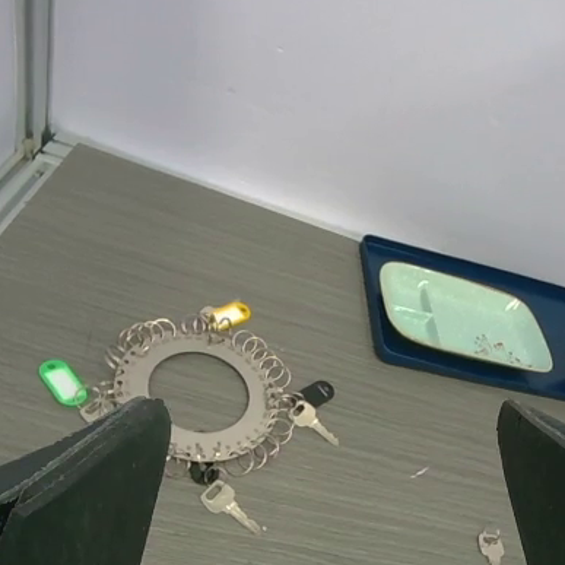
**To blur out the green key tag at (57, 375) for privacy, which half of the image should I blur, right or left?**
left

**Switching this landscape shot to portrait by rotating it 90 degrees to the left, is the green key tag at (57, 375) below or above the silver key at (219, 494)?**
below

